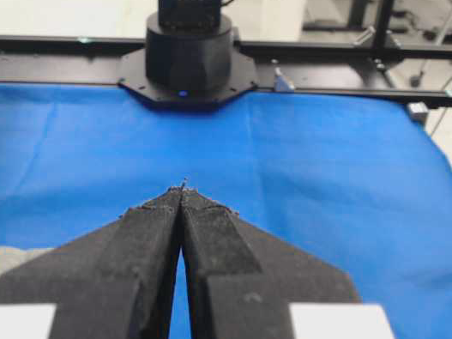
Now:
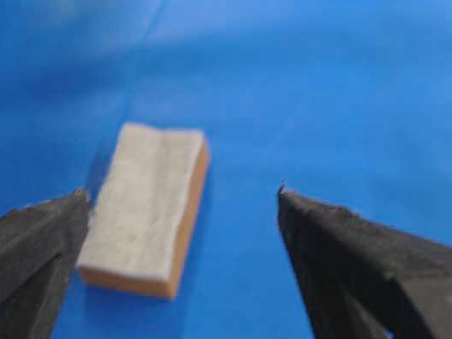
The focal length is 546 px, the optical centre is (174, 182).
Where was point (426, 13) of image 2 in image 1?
[215, 173]
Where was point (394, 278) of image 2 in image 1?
on the gripper
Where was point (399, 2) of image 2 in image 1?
[197, 166]
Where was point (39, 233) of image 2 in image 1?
on the gripper
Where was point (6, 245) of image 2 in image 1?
on the gripper
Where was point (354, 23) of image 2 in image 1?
[167, 180]
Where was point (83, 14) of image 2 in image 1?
out of view
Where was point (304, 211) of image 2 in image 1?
on the gripper
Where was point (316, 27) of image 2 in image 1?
[140, 183]
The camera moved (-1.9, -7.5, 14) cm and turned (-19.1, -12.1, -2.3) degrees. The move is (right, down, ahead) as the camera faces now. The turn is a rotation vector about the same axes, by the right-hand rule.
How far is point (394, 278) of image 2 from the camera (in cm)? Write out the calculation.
Same point in image 1: it moves with the camera, so can't triangulate
Depth ≈ 9.3 cm
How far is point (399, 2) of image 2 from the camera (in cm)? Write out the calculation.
Same point in image 1: (197, 166)
Lens distortion: small
Without the rotation = (197, 166) rotated by (19.1, 12.1, 2.3) degrees = (327, -26)
Parallax in x = 327 - 399 = -72 px
Pixels from centre = 327 - 174 = 153 px
Depth = (focal length × move right - pixels from centre × move ahead) / parallax = (546 × (-1.9) - 153 × 14) / (-72) = (-1037.4 - 2142) / (-72) = -3179.4 / (-72) = 44.2 cm
